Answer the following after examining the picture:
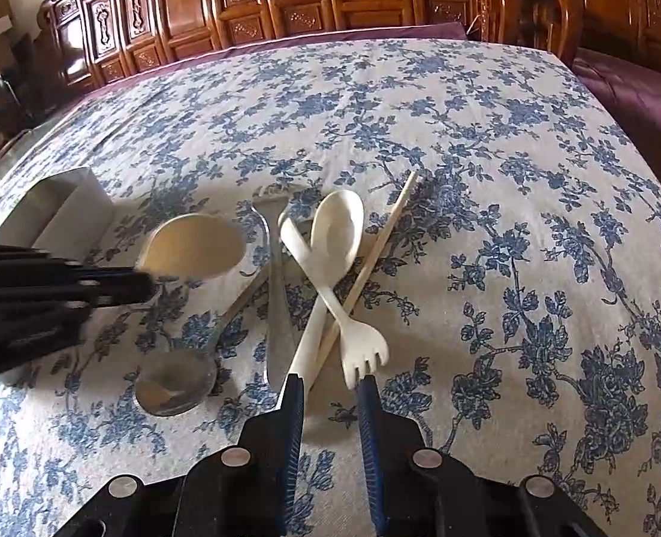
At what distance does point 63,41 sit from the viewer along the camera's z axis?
4.039 ft

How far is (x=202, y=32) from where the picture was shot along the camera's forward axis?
115.1cm

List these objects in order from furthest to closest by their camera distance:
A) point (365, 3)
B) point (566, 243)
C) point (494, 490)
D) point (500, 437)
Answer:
point (365, 3), point (566, 243), point (500, 437), point (494, 490)

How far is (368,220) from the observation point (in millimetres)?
249

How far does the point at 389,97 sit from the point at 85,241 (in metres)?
0.34

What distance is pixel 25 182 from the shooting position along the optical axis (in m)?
0.48

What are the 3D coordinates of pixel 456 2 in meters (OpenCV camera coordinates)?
(0.399, -0.866, 0.912)

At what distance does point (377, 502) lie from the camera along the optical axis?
0.217 feet

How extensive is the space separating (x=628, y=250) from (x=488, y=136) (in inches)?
6.40

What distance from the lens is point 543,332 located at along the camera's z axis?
17.4 centimetres

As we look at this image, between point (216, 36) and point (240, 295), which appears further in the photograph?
point (216, 36)

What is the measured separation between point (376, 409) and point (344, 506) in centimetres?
7.4

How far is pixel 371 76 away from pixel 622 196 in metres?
0.33

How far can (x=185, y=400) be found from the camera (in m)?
0.17

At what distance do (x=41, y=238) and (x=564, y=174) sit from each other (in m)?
0.43

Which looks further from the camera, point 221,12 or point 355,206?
point 221,12

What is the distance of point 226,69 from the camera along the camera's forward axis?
1.844 feet

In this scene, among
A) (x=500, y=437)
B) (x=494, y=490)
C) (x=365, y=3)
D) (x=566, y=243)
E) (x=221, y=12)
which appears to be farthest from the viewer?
(x=221, y=12)

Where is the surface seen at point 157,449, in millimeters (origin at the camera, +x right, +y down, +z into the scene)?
(-93, 95, 163)

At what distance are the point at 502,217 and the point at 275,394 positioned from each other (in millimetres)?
185

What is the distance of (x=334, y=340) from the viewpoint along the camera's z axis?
189mm

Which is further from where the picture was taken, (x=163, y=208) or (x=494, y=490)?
(x=163, y=208)

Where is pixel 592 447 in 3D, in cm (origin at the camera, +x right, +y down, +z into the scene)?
(12.7, 8.3, 12.8)
